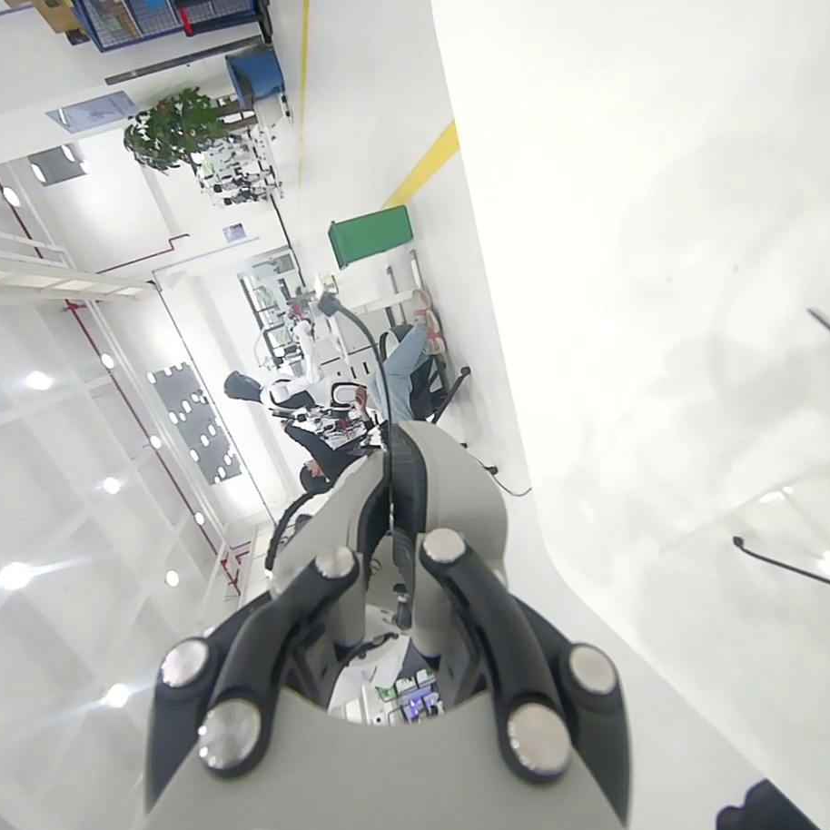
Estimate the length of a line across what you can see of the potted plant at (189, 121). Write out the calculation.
True size ≈ 110.1 cm
Opposite edges: (134, 156), (219, 103)
Apparent size = √((219 − 134)² + (156 − 103)²) = 100 px
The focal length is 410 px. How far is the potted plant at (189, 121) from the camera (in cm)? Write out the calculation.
Distance = focal length × true size ÷ apparent size = 410 × 110.1 ÷ 100 = 451.4 cm
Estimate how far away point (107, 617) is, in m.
4.552
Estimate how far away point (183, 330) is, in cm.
616.1
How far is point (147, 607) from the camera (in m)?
5.134
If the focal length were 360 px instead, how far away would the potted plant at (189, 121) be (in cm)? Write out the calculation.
Distance = focal length × true size ÷ apparent size = 360 × 110.1 ÷ 100 = 396.4 cm
